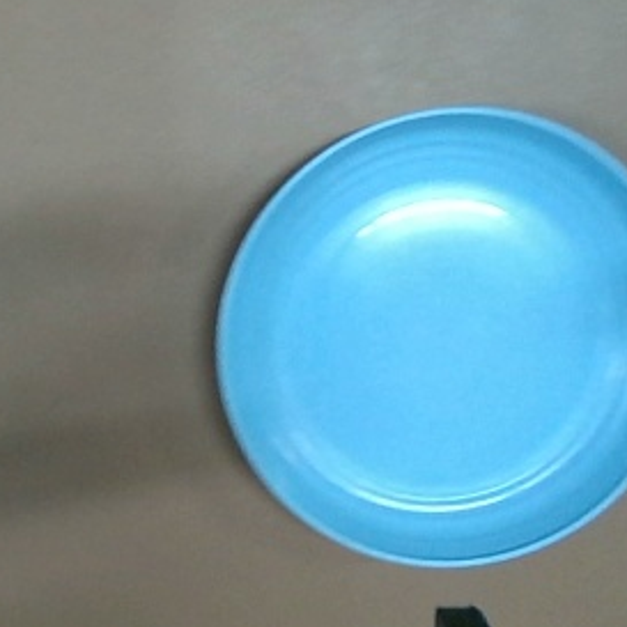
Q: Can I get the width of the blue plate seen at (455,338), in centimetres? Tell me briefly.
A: The blue plate seen at (455,338) has a width of 19.8cm.
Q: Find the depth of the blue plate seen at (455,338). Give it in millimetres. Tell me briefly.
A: The distance between the lens and the blue plate seen at (455,338) is 393mm.
